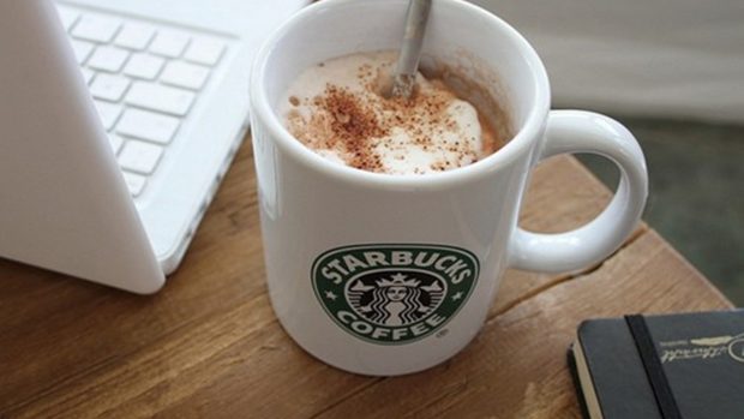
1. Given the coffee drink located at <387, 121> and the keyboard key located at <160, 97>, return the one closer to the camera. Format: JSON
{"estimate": "coffee drink"}
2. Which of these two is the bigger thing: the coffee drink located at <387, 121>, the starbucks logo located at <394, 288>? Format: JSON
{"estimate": "coffee drink"}
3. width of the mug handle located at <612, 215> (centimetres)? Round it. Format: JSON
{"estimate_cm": 4}
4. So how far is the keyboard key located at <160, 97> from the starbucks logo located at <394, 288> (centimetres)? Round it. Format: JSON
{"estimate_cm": 16}
